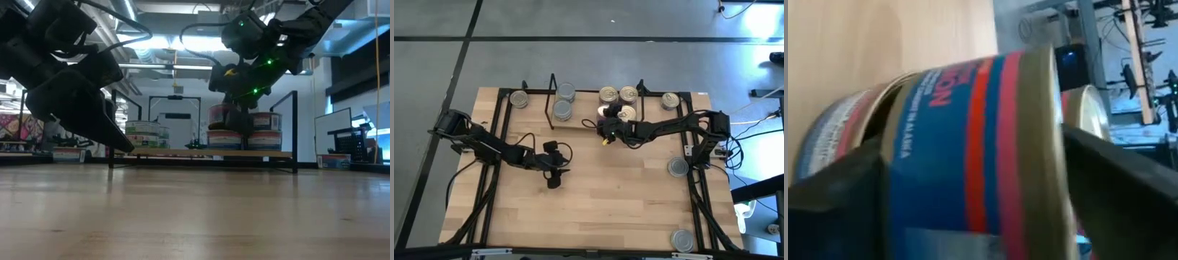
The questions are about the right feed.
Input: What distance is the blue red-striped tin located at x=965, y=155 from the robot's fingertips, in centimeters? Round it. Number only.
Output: 4
